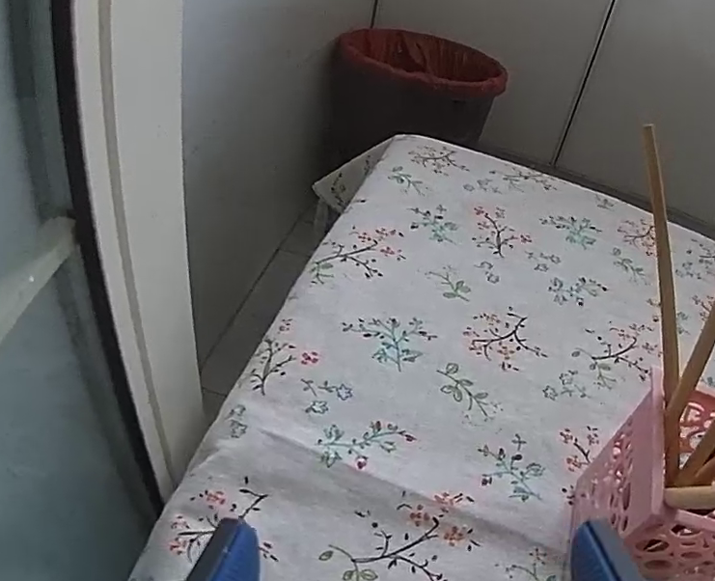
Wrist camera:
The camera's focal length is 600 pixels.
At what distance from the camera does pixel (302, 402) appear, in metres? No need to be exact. approximately 0.32 metres
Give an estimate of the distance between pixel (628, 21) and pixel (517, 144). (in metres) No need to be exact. approximately 0.32 metres
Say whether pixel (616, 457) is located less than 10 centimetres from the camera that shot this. nope
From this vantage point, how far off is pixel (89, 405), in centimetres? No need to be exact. approximately 27 centimetres
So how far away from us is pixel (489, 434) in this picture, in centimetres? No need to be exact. approximately 32 centimetres
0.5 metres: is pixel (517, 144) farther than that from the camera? yep
